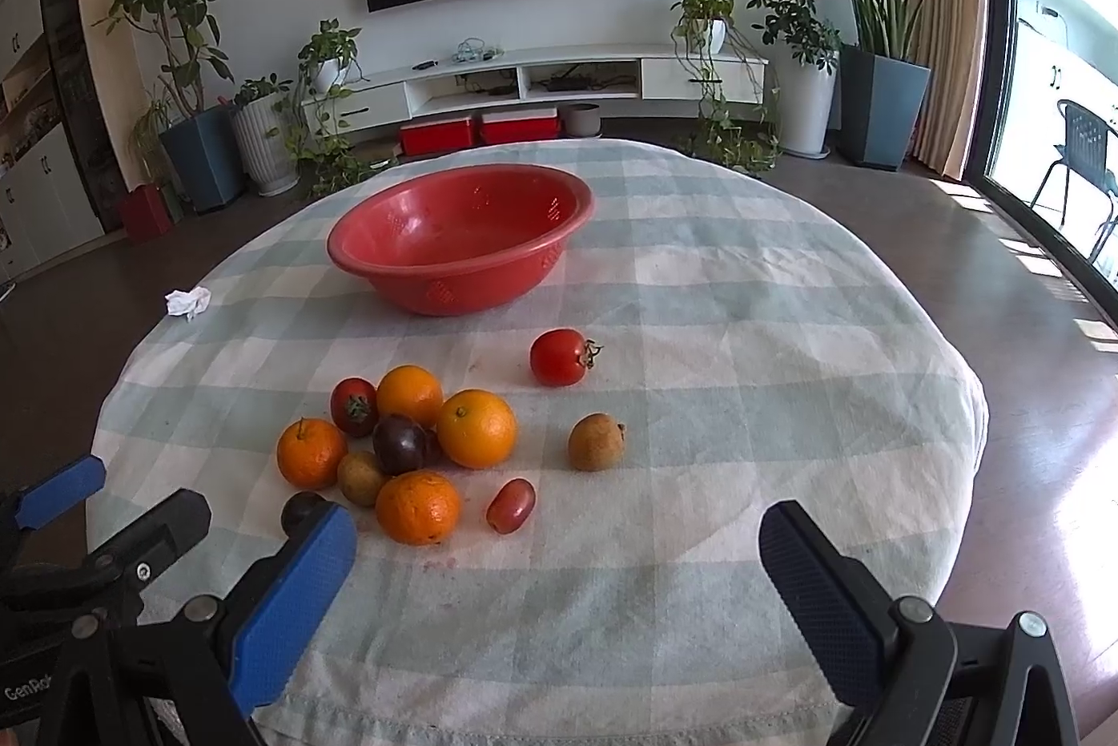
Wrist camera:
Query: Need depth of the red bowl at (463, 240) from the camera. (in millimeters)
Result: It's 414 millimeters away.
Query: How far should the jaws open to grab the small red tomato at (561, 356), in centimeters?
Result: I'd put it at 3.3 centimeters.
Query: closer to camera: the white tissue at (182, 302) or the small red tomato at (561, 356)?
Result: The small red tomato, by the look of it.
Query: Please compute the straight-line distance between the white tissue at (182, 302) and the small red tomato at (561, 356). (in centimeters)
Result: Somewhere around 37.5 centimeters.
